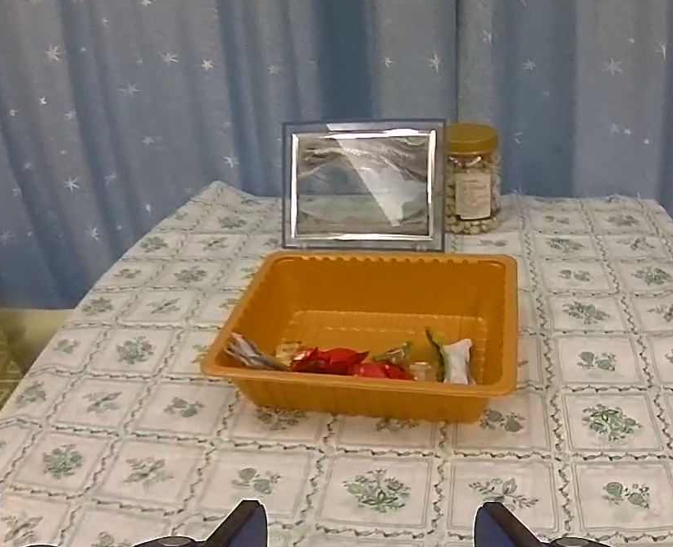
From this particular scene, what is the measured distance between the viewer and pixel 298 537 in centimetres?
42.3

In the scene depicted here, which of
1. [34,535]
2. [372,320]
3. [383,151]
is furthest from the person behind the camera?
[383,151]

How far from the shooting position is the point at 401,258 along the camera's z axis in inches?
25.38

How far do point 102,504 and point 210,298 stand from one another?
0.326 metres

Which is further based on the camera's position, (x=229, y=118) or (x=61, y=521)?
(x=229, y=118)

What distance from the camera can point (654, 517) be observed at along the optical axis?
0.390 m

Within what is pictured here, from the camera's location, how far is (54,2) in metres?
0.946

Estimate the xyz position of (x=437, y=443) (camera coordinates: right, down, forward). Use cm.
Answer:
(8.5, 14.2, 49.6)

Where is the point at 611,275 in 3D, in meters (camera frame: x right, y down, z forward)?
(0.335, -0.005, 0.698)

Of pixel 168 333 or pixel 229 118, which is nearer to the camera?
pixel 168 333

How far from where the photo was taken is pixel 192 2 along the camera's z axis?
93.3 cm

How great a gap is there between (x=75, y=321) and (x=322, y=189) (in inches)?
14.32

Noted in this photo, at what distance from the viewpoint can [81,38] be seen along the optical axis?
99.2 cm

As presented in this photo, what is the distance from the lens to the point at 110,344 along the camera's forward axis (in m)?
0.688

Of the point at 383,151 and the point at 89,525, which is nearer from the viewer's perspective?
the point at 89,525

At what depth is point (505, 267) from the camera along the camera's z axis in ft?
1.992

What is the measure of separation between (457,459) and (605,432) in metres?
0.135

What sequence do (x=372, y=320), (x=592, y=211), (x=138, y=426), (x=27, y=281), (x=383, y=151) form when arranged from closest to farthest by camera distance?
(x=138, y=426) < (x=372, y=320) < (x=383, y=151) < (x=592, y=211) < (x=27, y=281)

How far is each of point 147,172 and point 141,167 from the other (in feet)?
0.053

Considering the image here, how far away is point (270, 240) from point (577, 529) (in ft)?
1.979

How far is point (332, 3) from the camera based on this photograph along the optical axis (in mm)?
939

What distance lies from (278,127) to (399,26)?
0.895 ft

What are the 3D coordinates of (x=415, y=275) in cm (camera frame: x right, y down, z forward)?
(8.3, 0.2, 64.5)
